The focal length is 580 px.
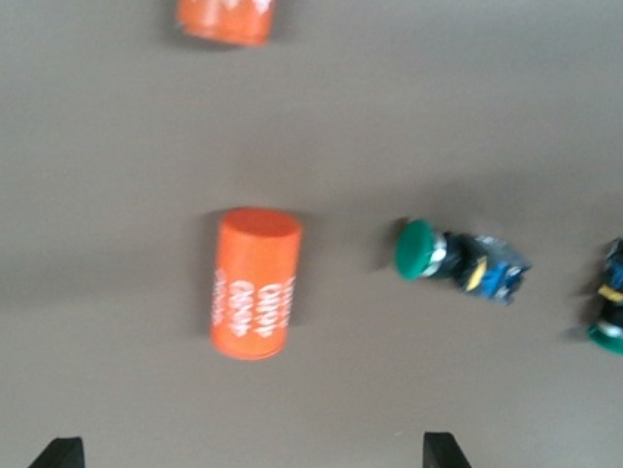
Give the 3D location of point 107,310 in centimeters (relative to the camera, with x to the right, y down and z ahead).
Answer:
(-12.9, 4.8, 35.7)

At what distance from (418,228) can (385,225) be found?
0.022 meters

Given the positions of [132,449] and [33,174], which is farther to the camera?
[132,449]

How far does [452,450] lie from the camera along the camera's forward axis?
5.41 inches

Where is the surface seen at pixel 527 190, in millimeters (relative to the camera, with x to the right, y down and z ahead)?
(141, -29, 378)

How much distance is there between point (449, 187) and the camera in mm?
367

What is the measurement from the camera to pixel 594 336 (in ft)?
1.377

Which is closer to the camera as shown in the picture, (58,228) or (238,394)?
(58,228)

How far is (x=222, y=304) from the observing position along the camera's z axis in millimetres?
334

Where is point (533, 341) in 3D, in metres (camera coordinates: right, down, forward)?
(0.165, 0.080, 0.433)

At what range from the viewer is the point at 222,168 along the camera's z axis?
1.098ft

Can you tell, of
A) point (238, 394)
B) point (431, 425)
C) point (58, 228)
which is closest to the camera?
point (58, 228)

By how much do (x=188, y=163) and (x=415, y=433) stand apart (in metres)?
0.274

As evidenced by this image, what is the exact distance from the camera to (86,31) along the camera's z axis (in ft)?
0.956

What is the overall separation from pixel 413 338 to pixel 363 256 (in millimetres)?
79

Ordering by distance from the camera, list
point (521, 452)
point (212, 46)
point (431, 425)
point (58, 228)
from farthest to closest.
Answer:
1. point (521, 452)
2. point (431, 425)
3. point (58, 228)
4. point (212, 46)

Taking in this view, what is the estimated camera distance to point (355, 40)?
0.318 meters

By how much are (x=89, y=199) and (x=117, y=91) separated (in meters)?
0.065

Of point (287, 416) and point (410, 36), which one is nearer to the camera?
point (410, 36)

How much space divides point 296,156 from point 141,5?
11.7cm

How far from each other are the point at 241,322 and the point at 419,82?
17.3 centimetres

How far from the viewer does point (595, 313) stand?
43.2 centimetres

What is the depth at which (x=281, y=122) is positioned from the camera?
1.082ft
